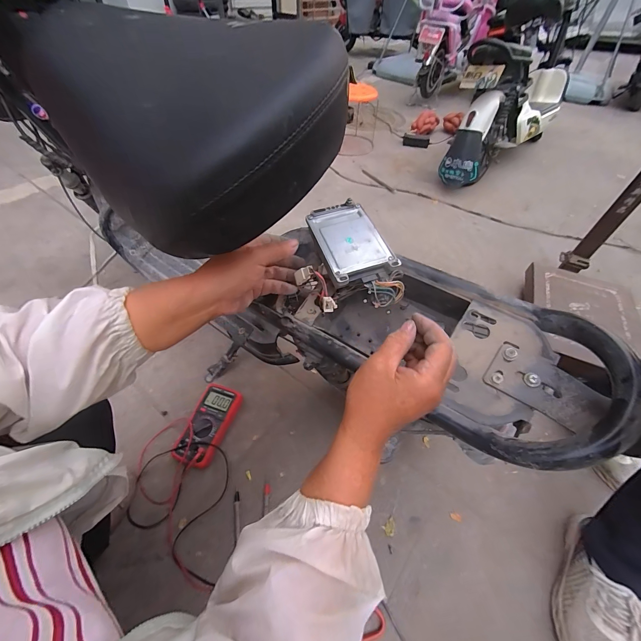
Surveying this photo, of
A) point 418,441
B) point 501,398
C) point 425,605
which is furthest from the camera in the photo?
point 418,441

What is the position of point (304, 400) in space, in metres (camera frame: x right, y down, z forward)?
(-0.043, 0.216, 0.788)

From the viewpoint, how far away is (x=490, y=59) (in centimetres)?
128.2

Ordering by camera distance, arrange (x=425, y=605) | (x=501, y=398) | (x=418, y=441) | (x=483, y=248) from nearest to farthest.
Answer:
1. (x=501, y=398)
2. (x=425, y=605)
3. (x=418, y=441)
4. (x=483, y=248)

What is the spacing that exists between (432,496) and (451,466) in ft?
0.275

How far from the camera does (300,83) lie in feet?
0.586

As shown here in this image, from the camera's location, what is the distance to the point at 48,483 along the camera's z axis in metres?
0.232

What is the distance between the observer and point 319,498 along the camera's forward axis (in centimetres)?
24.9

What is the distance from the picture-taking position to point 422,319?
0.280 m

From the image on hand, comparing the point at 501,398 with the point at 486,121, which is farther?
the point at 486,121

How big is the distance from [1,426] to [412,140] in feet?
7.856

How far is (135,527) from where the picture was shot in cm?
62.2

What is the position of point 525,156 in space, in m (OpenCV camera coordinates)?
(1.337, -1.067, 1.915)

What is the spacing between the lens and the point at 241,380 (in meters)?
0.838

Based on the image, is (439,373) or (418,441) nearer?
(439,373)

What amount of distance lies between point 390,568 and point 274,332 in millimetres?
523

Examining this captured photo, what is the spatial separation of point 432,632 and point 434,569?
3.53 inches

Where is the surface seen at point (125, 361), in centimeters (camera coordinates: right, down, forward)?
(-19.6, 4.1, 29.5)

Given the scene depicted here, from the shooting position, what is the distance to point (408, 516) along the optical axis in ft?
2.090

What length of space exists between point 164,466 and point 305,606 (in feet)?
2.016

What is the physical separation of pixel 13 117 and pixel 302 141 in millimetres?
870

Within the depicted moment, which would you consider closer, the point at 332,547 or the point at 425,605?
the point at 332,547

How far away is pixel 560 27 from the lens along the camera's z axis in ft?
5.784
